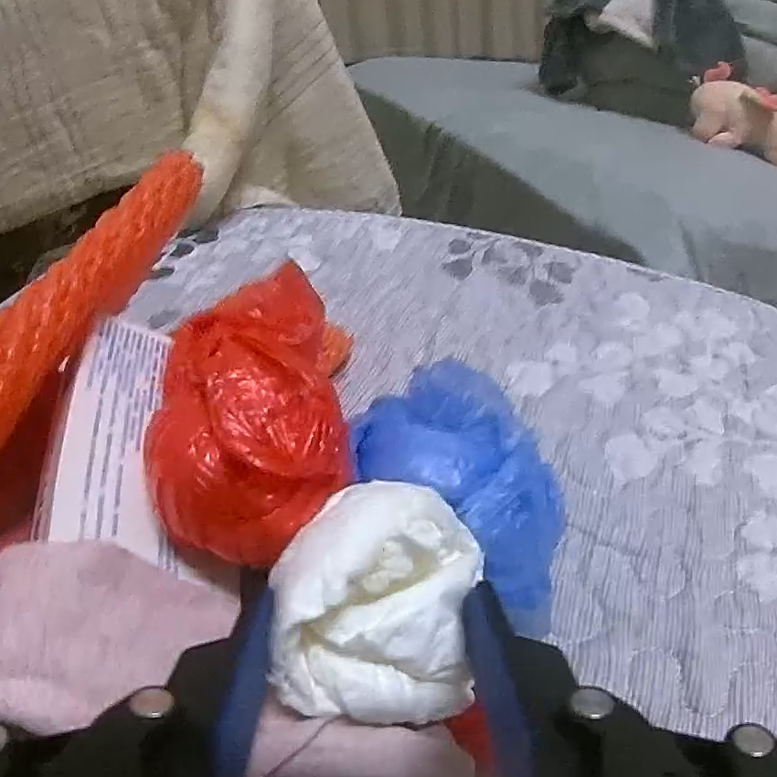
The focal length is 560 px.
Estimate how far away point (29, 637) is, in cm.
9.4
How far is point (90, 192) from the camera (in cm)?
45.3
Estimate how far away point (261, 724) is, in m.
0.104
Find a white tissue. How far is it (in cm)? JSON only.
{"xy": [370, 587], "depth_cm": 11.2}
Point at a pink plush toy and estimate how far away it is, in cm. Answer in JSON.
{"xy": [731, 112], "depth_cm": 76.0}
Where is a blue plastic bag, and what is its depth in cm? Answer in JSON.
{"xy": [452, 434], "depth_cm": 17.1}
